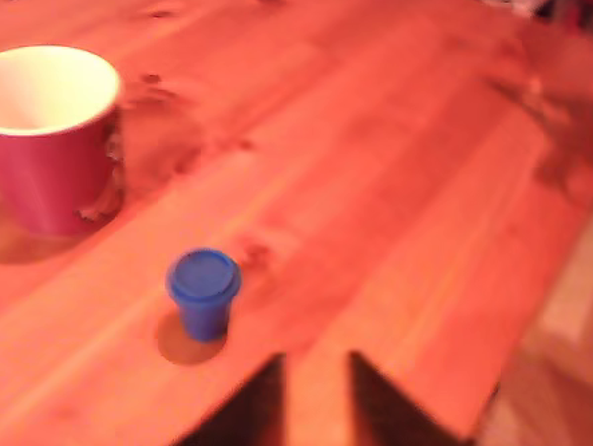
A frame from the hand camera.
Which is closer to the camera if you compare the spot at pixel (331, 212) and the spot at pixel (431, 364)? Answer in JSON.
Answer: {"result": "spot at pixel (431, 364)"}
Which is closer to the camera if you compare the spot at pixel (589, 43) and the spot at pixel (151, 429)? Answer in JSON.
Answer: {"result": "spot at pixel (151, 429)"}
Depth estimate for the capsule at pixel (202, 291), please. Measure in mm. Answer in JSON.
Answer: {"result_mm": 284}
